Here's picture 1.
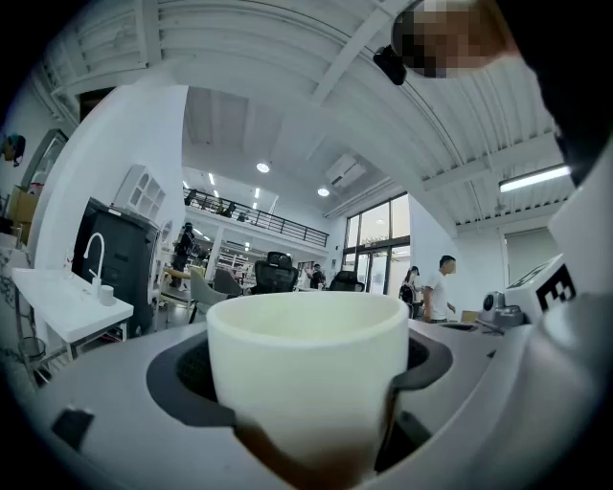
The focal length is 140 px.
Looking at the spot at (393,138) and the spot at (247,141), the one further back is the spot at (247,141).
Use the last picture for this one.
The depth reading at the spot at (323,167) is 5.76 meters.
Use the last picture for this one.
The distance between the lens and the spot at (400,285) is 3.89 meters.
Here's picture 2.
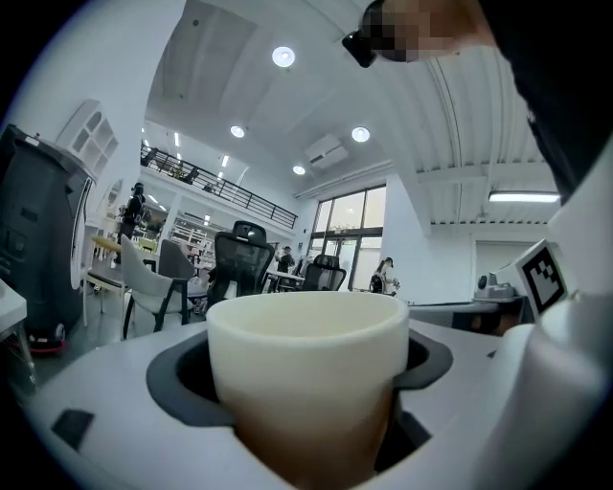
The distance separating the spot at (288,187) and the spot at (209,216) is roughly 4.08 meters.
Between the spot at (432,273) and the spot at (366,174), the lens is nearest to the spot at (432,273).
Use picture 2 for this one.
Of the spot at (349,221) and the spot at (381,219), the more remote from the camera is the spot at (349,221).
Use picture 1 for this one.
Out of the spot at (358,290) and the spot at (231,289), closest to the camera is the spot at (231,289).
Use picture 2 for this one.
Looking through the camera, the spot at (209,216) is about 5.39 meters away.
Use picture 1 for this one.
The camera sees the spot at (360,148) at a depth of 1.39 meters.
